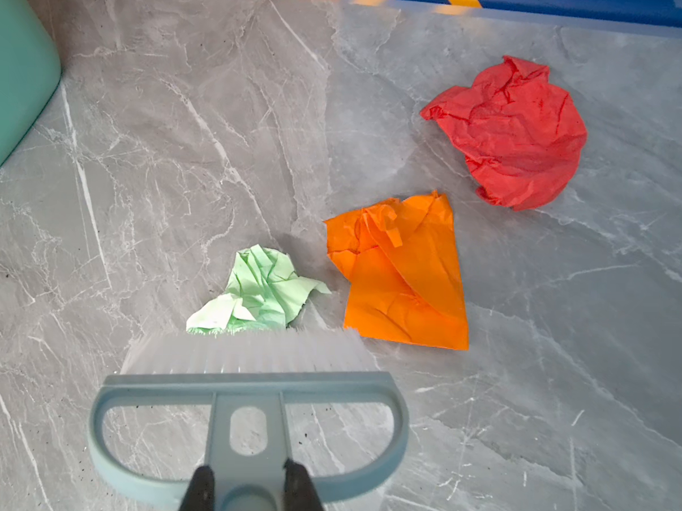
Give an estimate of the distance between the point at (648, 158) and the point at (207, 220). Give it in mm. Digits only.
324

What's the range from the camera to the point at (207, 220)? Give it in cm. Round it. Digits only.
30

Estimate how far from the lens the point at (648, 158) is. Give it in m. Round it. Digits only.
0.33

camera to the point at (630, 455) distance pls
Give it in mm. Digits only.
260

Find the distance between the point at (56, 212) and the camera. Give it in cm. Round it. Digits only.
30

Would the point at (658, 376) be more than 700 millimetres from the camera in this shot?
Nope.

